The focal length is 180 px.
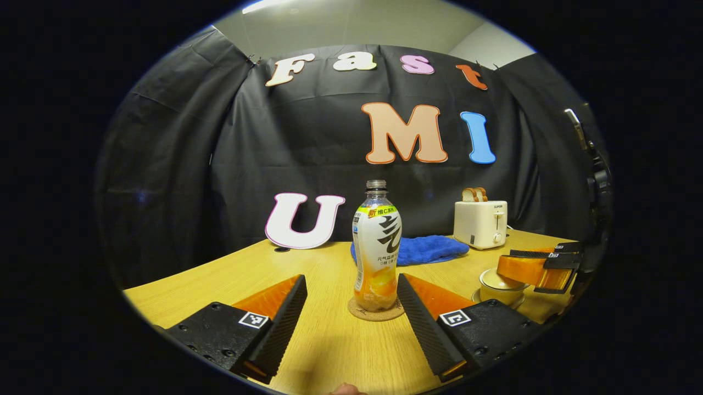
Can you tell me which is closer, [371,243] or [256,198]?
[371,243]

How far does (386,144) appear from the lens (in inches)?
26.23

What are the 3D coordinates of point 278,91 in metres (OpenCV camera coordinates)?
(-0.374, -0.654, 0.678)

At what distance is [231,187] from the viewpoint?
0.625 metres

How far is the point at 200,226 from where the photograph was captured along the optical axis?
52.8 cm

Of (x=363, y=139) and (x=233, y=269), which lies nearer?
(x=233, y=269)

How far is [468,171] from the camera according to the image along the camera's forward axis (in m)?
0.653

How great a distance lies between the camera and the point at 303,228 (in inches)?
27.57

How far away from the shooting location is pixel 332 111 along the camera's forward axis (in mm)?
673

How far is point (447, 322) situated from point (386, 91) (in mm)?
896

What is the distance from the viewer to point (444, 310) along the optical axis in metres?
0.074

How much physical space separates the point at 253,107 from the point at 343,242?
84.4 centimetres

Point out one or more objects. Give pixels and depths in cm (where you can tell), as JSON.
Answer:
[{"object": "cream teacup", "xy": [502, 293]}, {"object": "capless water bottle", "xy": [377, 247]}, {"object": "round cork coaster", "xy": [375, 315], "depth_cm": 18.7}]

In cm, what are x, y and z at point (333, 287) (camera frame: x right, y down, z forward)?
(-3.1, 18.2, 29.5)

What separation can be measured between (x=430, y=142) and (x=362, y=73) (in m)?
0.533

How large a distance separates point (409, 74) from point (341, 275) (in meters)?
1.048

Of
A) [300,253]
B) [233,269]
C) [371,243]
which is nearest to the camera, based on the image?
[371,243]

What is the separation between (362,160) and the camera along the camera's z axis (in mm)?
686
